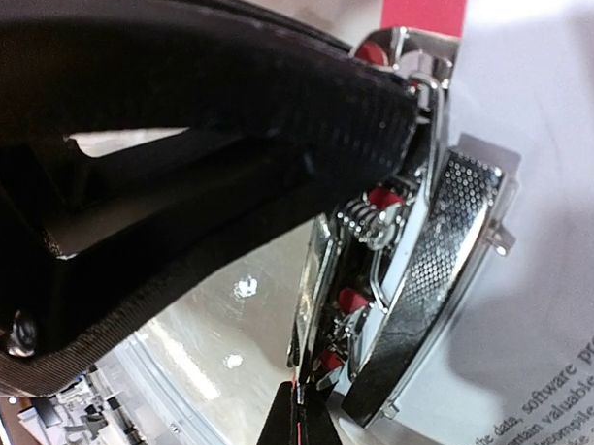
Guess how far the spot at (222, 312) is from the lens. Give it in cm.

11.3 centimeters

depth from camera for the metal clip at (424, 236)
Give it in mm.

58 millimeters

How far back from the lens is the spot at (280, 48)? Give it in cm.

2.9 centimeters

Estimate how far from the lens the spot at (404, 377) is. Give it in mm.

68 millimeters

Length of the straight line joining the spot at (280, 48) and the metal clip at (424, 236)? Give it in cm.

4.3 centimeters

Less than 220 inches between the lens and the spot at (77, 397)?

yes

